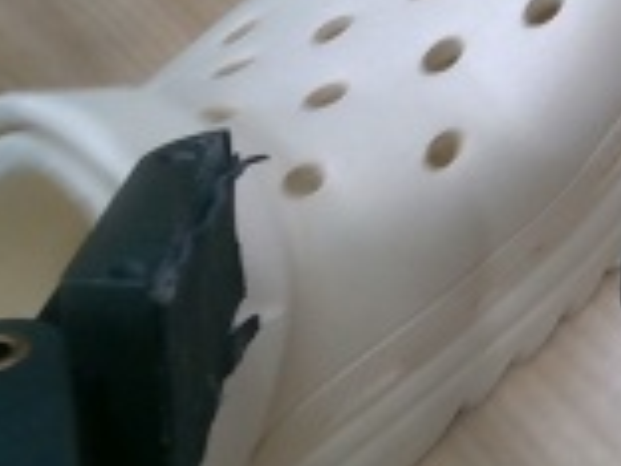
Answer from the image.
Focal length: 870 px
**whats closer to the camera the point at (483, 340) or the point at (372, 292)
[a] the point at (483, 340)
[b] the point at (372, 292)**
[b] the point at (372, 292)

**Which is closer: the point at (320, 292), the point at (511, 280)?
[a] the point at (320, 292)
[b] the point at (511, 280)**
[a] the point at (320, 292)

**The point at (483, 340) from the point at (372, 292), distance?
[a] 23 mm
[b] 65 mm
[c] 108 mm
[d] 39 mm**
[d] 39 mm

